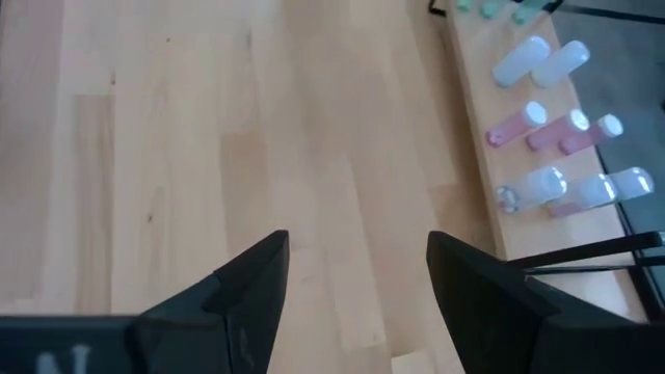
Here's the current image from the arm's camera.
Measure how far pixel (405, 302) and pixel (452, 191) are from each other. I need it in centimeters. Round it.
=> 15 centimeters
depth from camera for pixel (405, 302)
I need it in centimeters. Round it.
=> 35 centimeters
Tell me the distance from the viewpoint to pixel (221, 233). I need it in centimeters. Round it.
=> 32 centimeters
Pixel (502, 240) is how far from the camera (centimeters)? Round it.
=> 36 centimeters
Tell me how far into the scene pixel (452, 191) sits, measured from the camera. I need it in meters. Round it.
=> 0.42 meters
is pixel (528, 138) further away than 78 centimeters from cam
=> no
